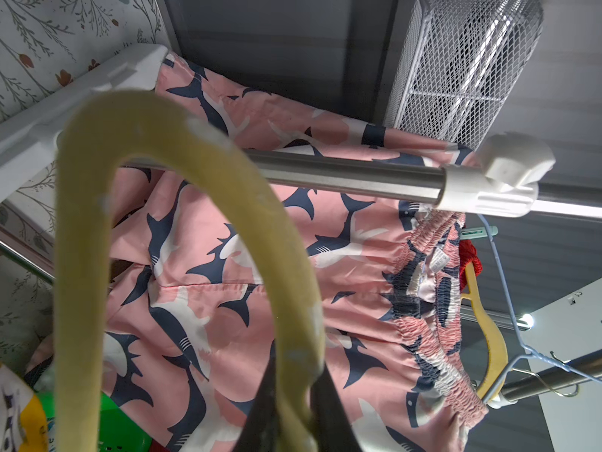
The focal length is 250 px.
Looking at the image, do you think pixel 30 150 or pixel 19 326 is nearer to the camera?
pixel 30 150

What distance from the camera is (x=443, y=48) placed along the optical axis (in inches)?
10.59

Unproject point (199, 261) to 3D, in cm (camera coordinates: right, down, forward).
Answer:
(-11.8, 3.9, 29.1)

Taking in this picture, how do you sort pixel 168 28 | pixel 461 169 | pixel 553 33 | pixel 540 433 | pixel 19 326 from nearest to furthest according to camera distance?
1. pixel 461 169
2. pixel 19 326
3. pixel 553 33
4. pixel 168 28
5. pixel 540 433

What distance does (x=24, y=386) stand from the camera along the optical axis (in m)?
0.152

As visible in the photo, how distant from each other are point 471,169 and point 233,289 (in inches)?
10.24

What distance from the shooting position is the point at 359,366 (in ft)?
0.881

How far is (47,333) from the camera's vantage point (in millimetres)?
271

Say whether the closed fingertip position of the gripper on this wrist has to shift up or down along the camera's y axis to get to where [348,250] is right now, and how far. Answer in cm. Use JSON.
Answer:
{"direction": "up", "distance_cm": 2.4}

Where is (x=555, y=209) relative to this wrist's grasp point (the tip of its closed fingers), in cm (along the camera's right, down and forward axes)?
(15.2, -5.9, 5.7)

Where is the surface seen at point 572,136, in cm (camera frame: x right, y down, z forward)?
(43.8, -13.6, 41.9)

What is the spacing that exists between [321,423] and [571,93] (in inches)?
21.50

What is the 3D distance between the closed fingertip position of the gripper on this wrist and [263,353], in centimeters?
19.7

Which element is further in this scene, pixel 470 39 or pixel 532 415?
pixel 532 415

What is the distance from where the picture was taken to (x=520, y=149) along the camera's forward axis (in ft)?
0.437

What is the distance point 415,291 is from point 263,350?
0.170 metres

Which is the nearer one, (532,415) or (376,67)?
(376,67)

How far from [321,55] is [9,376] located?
470mm

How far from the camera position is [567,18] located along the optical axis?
0.320m

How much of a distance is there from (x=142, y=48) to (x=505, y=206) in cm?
40.7

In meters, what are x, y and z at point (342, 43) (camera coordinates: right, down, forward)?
(0.063, -0.259, 0.386)

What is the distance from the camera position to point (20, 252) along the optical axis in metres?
0.208

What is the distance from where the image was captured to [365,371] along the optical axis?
0.266 meters

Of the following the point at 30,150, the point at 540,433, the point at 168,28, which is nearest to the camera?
the point at 30,150

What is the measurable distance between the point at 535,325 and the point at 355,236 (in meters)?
0.868

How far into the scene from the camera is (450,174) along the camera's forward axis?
15.5 cm

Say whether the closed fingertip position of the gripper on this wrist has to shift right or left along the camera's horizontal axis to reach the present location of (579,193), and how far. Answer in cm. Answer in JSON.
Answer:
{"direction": "right", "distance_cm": 16.3}
